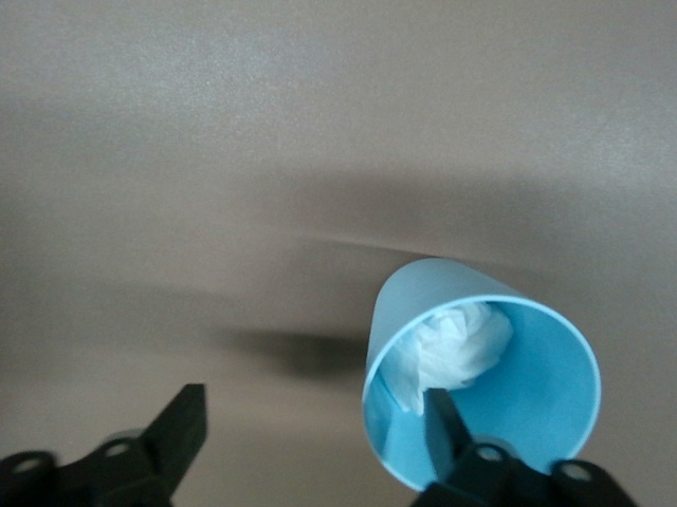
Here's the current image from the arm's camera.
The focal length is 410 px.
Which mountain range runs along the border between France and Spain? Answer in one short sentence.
The Pyrenees run along the border between France and Spain.
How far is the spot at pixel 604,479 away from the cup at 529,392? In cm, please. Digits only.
6.7
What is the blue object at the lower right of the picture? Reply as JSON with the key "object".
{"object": "cup"}
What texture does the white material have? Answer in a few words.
crumpled and wrinkled
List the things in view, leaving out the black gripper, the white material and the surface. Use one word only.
Cup
